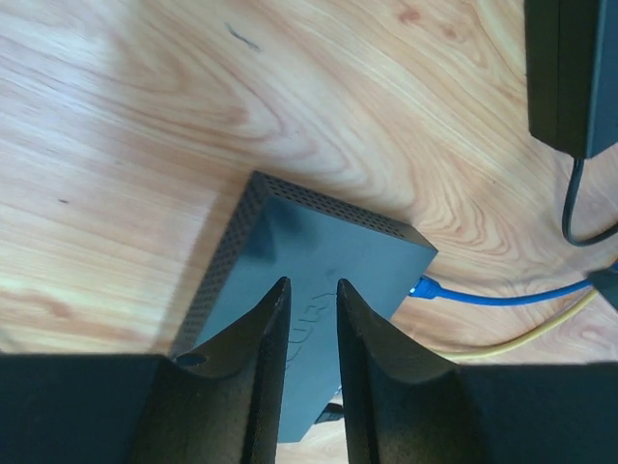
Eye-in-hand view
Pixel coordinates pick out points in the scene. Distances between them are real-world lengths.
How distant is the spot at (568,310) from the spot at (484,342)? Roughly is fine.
Roughly 0.10 m

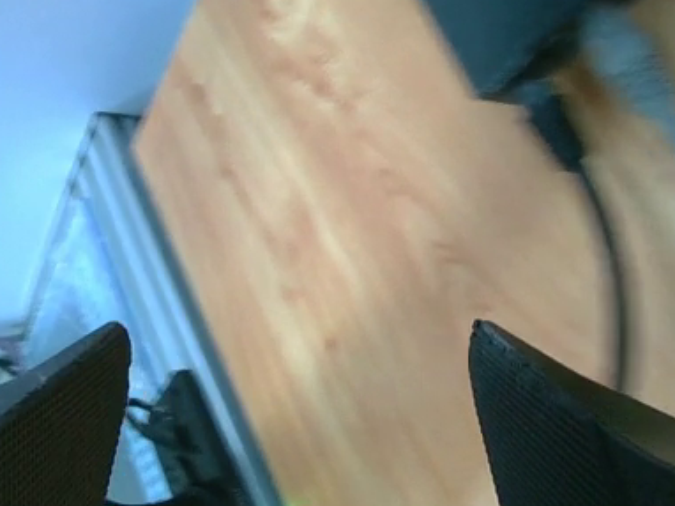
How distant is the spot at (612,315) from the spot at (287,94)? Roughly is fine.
Roughly 0.19 m

